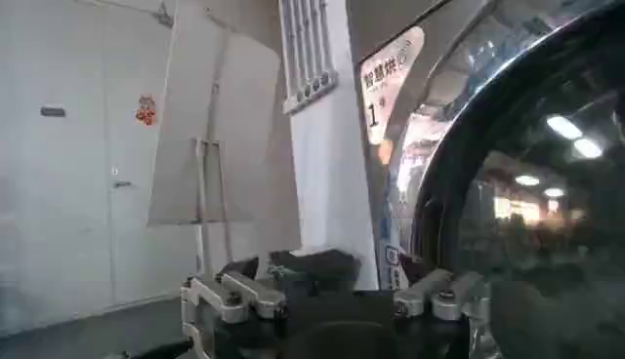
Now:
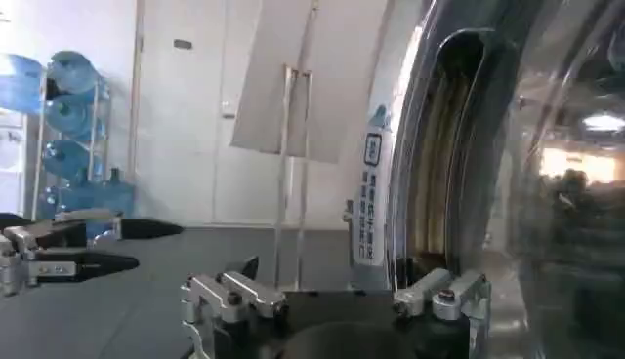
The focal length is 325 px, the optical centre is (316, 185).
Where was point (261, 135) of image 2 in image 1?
[179, 208]
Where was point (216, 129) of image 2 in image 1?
[107, 200]
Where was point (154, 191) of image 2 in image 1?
[31, 285]
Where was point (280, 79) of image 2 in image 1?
[191, 152]
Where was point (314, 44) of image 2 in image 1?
[220, 116]
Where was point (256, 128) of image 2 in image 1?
[173, 203]
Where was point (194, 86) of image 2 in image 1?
[73, 156]
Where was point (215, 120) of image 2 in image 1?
[105, 191]
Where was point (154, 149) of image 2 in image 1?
[26, 235]
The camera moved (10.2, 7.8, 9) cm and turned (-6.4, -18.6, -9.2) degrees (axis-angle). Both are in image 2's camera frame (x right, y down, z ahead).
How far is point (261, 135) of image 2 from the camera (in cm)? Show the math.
Match in image 1: (179, 208)
Lens distortion: small
Corrected for the turn = (179, 208) rotated by (6.4, 18.6, 9.2) degrees = (292, 159)
Parallax in x = 292 - 261 = 31 px
Pixels from centre = 292 - 316 = -24 px
Depth = (focal length × move right - pixels from centre × move ahead) / parallax = (325 × 10.2 - (-24) × 9) / 31 = (3315 - (-216)) / 31 = 3531 / 31 = 113.9 cm
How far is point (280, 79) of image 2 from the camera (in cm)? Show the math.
Match in image 1: (191, 152)
Lens distortion: small
Corrected for the turn = (191, 152) rotated by (6.4, 18.6, 9.2) degrees = (310, 107)
Parallax in x = 310 - 280 = 30 px
Pixels from centre = 310 - 316 = -6 px
Depth = (focal length × move right - pixels from centre × move ahead) / parallax = (325 × 10.2 - (-6) × 9) / 30 = (3315 - (-54)) / 30 = 3369 / 30 = 112.3 cm
